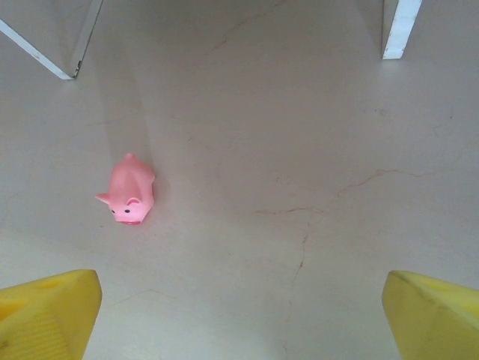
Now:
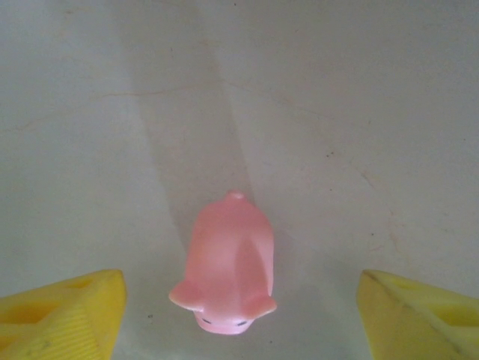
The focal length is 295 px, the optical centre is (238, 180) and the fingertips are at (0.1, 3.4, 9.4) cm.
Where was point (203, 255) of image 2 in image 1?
[113, 182]
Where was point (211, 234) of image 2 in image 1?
[116, 171]
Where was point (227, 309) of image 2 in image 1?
[118, 202]
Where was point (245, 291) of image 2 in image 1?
[128, 195]
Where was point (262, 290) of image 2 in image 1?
[136, 195]
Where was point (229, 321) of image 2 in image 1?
[121, 209]
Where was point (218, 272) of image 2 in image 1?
[117, 187]
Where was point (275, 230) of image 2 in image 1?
[160, 178]
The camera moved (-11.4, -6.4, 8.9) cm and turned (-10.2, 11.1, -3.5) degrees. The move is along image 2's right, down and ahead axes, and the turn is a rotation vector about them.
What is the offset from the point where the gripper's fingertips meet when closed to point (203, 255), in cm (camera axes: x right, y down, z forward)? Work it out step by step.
In image 1: (113, 182)
Lens distortion: small
Without the rotation = (113, 182) rotated by (10.2, -11.1, 3.5) degrees = (37, 115)
Shift in x = 37 - 203 = -166 px
Pixels from centre = 37 - 238 = -201 px
Depth = (focal length * move right - pixels from centre * move ahead) / shift = (295 * (-11.4) - (-201) * 8.9) / (-166) = (-3363 - (-1788.9)) / (-166) = -1574.1 / (-166) = 9.5 cm
Right of the camera = (x - centre x) * depth / focal length = (203 - 238) * 9.5 / 295 = -1.1 cm
Down from the camera = (y - centre y) * depth / focal length = (255 - 180) * 9.5 / 295 = 2.4 cm
Offset = (right, down, depth) - fingertips = (-1.1, 2.4, 9.5) - (0.1, 3.4, 9.4) = (-1.2, -1.0, 0.1) cm
Between the fingers? yes
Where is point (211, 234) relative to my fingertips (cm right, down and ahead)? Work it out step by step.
In image 1: (116, 171)
Lens distortion: small
Without the rotation = (116, 171) rotated by (10.2, -11.1, 3.5) degrees = (40, 103)
Shift in x = 40 - 211 = -171 px
Pixels from centre = 40 - 238 = -198 px
Depth = (focal length * move right - pixels from centre * move ahead) / shift = (295 * (-11.4) - (-198) * 8.9) / (-171) = (-3363 - (-1762.2)) / (-171) = -1600.8 / (-171) = 9.4 cm
Right of the camera = (x - centre x) * depth / focal length = (211 - 238) * 9.4 / 295 = -0.9 cm
Down from the camera = (y - centre y) * depth / focal length = (234 - 180) * 9.4 / 295 = 1.7 cm
Offset = (right, down, depth) - fingertips = (-0.9, 1.7, 9.4) - (0.1, 3.4, 9.4) = (-1.0, -1.7, 0.0) cm
Between the fingers? maybe
